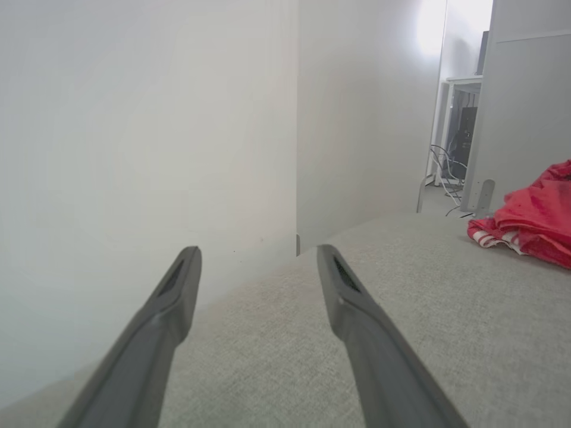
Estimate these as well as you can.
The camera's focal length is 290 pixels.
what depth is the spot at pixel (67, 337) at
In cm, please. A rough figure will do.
29
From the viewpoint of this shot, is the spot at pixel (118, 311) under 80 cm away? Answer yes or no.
yes
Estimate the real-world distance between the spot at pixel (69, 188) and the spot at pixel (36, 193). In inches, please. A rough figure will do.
1
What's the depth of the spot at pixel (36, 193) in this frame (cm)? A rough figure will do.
25
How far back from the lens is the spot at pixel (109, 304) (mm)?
323
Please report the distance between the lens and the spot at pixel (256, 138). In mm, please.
445
